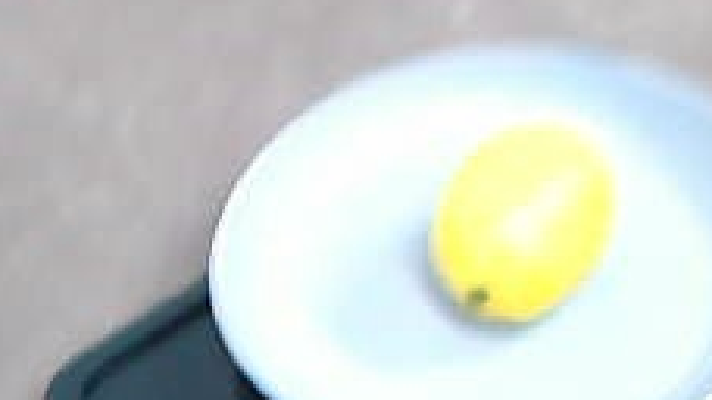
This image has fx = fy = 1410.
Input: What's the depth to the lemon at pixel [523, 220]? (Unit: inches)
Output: 18.2
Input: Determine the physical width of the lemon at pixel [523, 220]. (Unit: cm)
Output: 7.2
